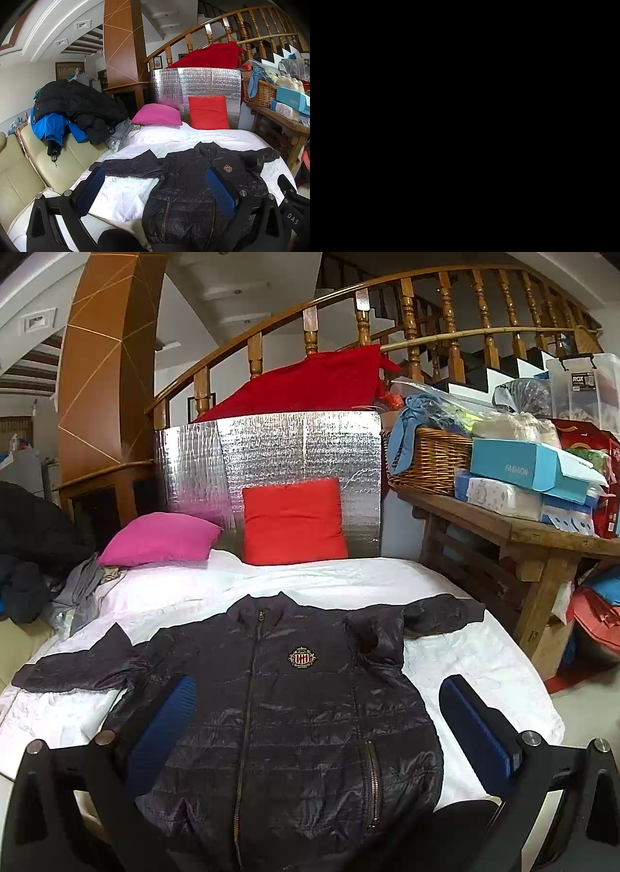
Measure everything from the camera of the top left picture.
**Give the depth of the red pillow at <208, 112> relative to the camera. Roughly is fine. Don't use digits.**
one hundred five centimetres

**Give the depth of the pink pillow at <157, 117> relative to the camera. Roughly is fine. Don't use digits.**
eighty-nine centimetres

**Give the depth of the dark navy quilted jacket at <196, 186> relative to the camera. Roughly is fine. Don't use digits.**
forty-two centimetres

**Give the depth of pixel <77, 74> relative to the camera. Roughly is fine. Don't use digits.**
three hundred twenty-two centimetres

**Give the depth of pixel <63, 88> relative to the camera. Roughly is fine. Don't use digits.**
fifty-four centimetres

**Give the depth of the white bed cover at <126, 194> relative to the camera. Roughly is fine. Don't use digits.**
forty-five centimetres

